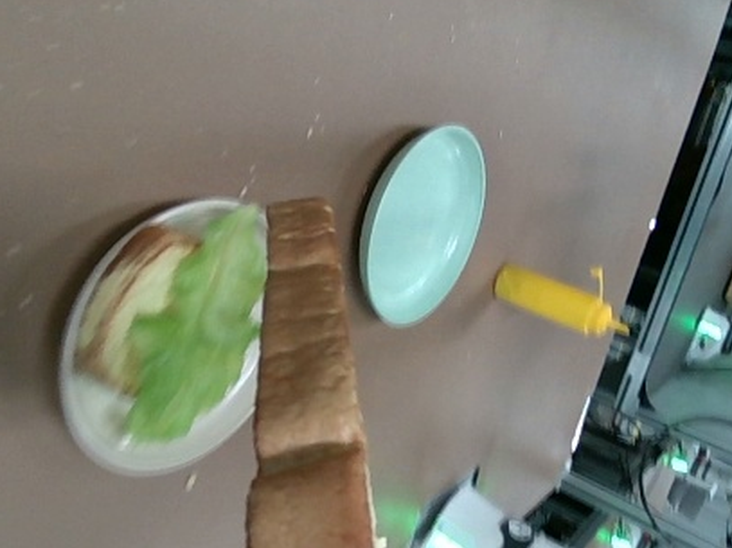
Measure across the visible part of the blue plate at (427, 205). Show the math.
True size ≈ 19.7 cm
Edge pixels: (388, 322), (454, 126)
Size in pixels = √((454 - 388)² + (322 - 126)²) = 207 px
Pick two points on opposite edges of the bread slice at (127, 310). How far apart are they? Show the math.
True size ≈ 9.7 cm
Edge pixels: (99, 378), (163, 227)
Size in pixels = √((163 - 99)² + (378 - 227)²) = 164 px
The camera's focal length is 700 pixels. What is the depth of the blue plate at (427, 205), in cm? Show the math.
Depth = focal length · true size / size in pixels = 700 · 19.7 / 207 = 66.6 cm
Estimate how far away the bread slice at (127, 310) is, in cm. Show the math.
Depth = focal length · true size / size in pixels = 700 · 9.7 / 164 = 41.4 cm
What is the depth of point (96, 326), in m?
0.395
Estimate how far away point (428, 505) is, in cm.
104.7
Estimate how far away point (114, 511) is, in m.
0.516
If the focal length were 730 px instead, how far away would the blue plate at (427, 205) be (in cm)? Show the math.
Depth = focal length · true size / size in pixels = 730 · 19.7 / 207 = 69.5 cm
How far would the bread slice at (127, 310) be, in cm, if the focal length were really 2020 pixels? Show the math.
Depth = focal length · true size / size in pixels = 2020 · 9.7 / 164 = 119.5 cm
